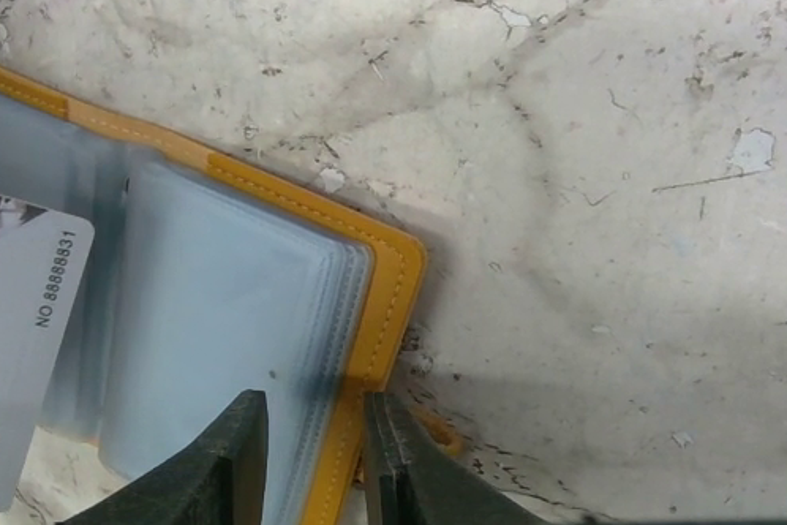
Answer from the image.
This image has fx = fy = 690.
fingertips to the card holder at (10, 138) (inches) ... 4.2
